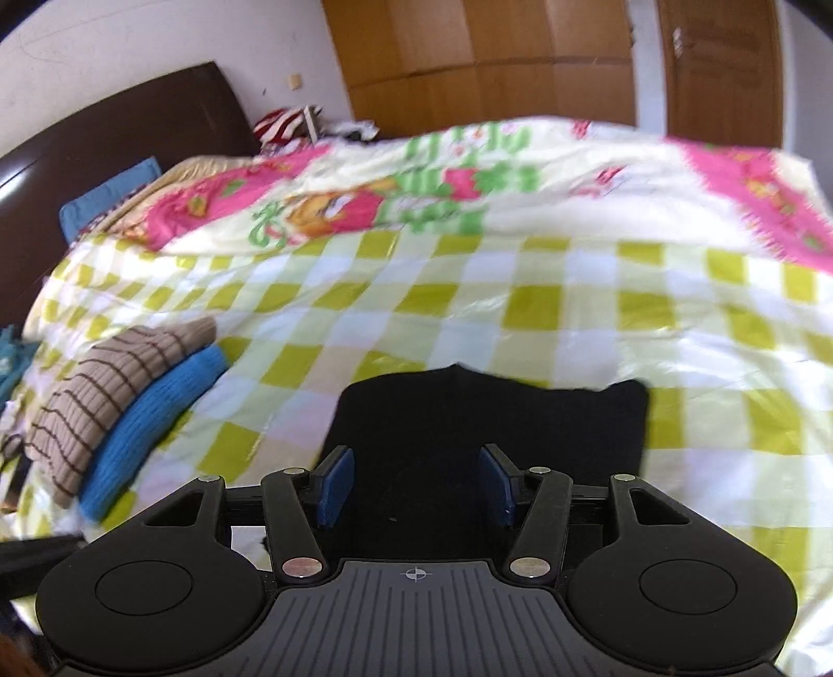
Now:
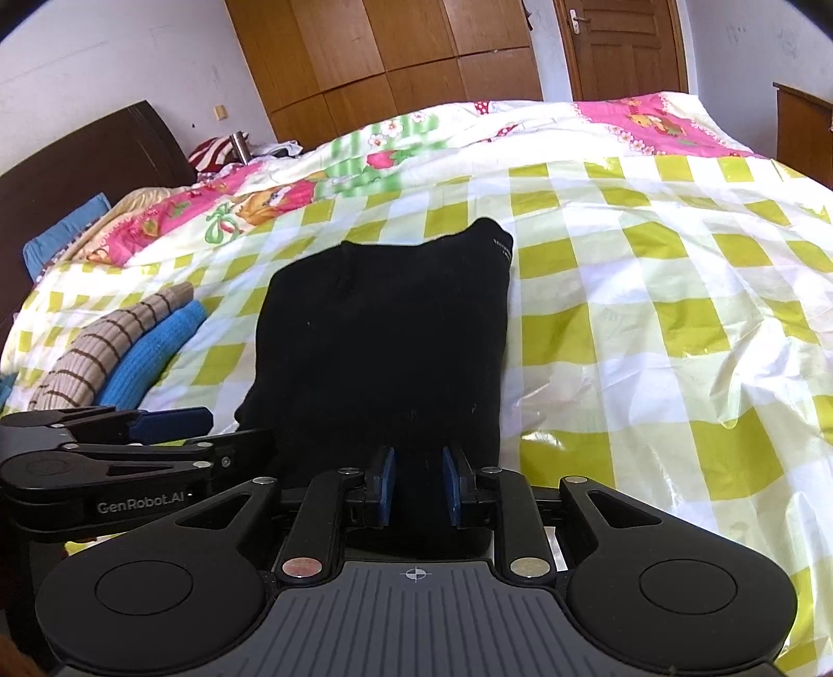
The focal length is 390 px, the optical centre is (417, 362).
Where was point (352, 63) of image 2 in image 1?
[440, 50]
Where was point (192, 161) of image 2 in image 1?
[257, 131]
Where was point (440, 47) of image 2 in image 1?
[537, 46]
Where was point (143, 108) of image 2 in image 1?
[210, 69]
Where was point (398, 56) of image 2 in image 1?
[491, 49]
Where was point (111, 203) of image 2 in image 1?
[161, 170]
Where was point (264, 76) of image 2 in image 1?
[346, 49]
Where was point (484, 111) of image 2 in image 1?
[582, 134]
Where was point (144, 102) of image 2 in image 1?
[212, 63]
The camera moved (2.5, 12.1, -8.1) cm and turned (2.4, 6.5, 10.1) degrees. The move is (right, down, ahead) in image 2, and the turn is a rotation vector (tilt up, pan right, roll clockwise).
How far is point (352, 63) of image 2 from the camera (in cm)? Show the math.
In image 1: (440, 50)
Lens distortion: too large to triangulate
Depth ≈ 170.6 cm
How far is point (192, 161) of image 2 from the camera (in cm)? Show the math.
In image 1: (257, 131)
Lens distortion: too large to triangulate
Depth ≈ 137.0 cm
